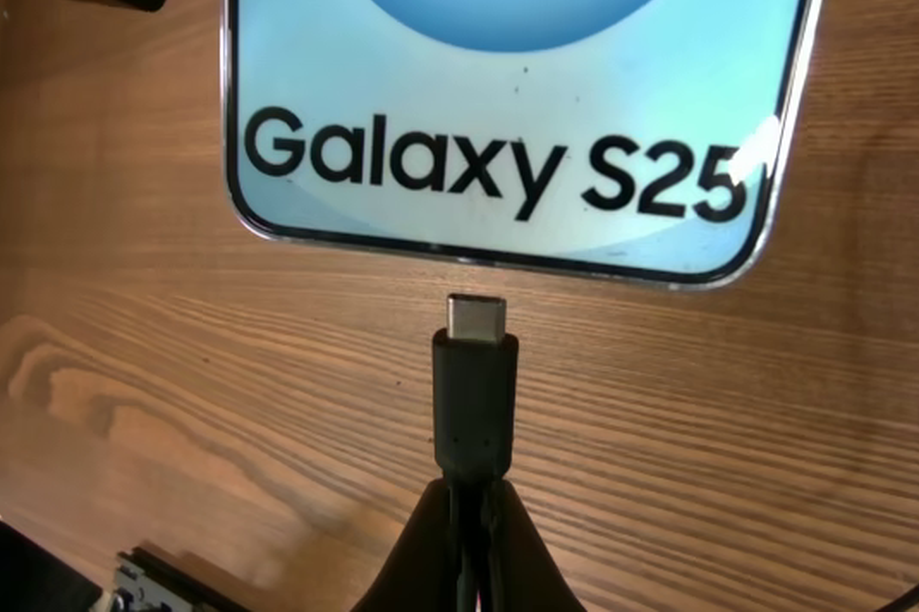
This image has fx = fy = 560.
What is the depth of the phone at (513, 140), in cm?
7.0
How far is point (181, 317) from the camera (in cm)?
49.1
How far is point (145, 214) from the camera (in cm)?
52.7
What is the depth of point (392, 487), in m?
0.37
